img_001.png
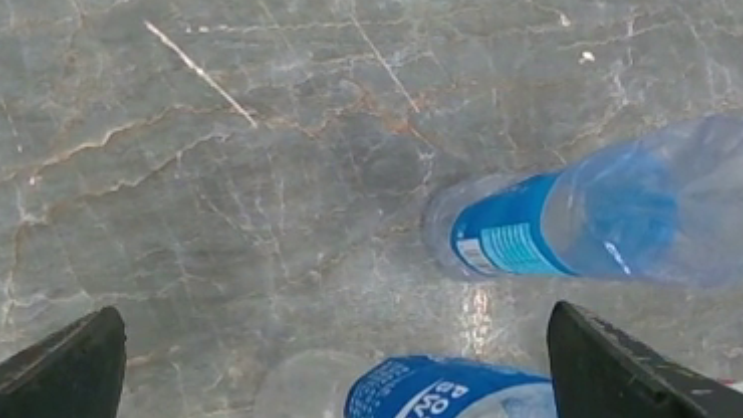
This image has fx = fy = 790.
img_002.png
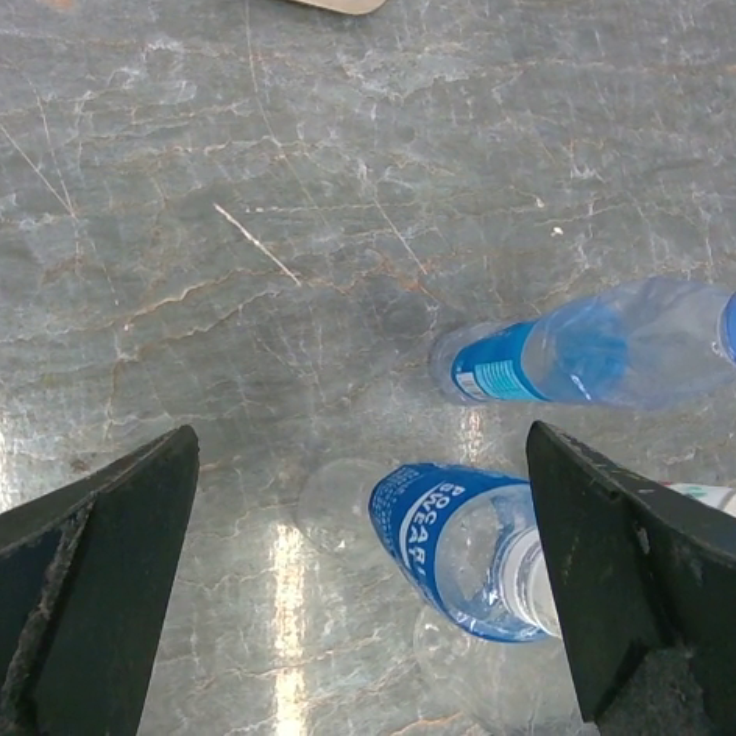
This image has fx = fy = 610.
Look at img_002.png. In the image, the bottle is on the right.
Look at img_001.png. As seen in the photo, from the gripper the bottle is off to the right.
